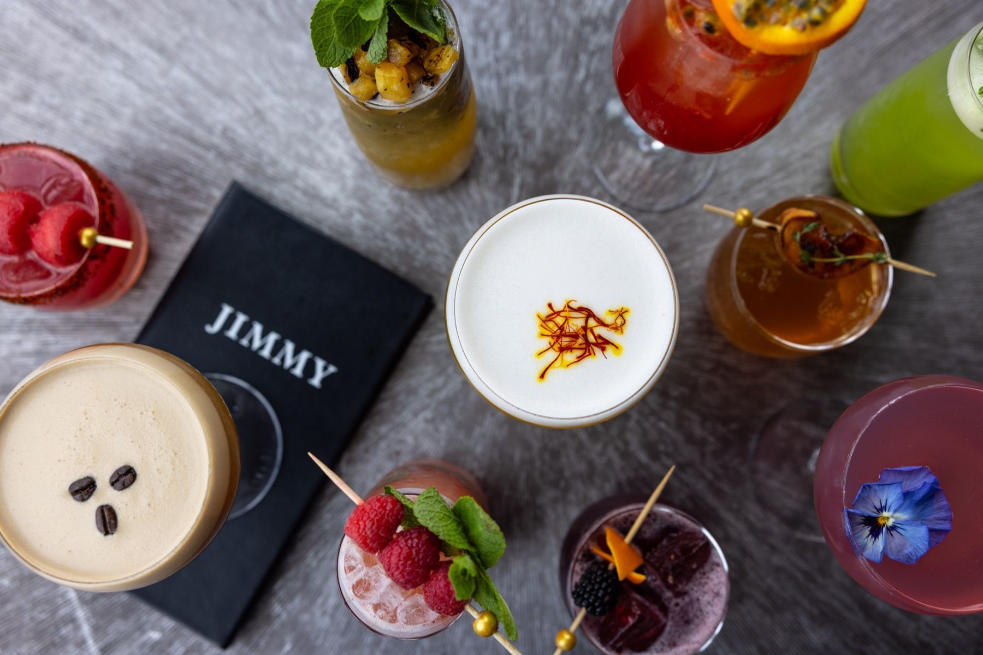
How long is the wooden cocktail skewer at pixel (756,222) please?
roughly 104 mm

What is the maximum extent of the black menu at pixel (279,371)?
roughly 203 mm

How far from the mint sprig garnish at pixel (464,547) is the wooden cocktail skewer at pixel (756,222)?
roughly 184 mm

